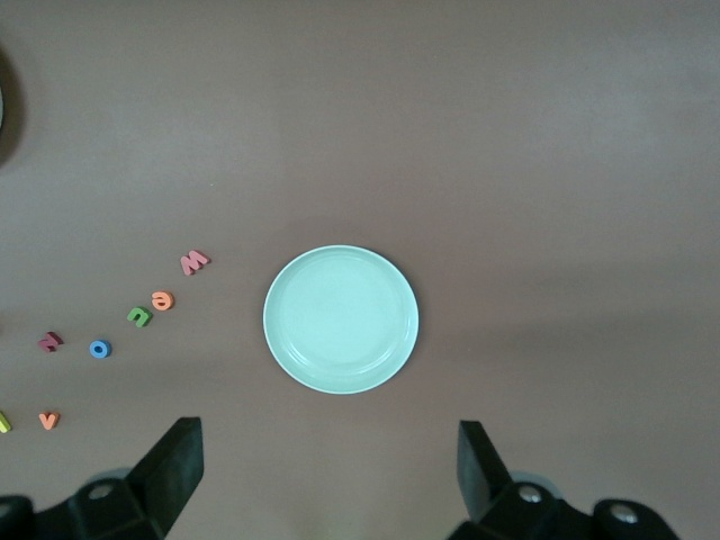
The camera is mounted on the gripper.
[request] In this image, how far are the gripper's fingertips from the blue plate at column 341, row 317?
[reply] 41 cm
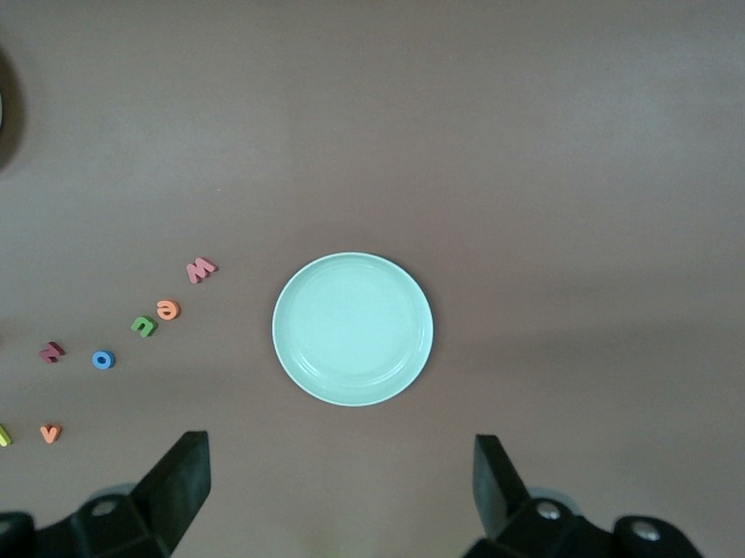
[request] In this image, how far are the gripper's fingertips from the blue plate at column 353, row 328?
[reply] 41 cm
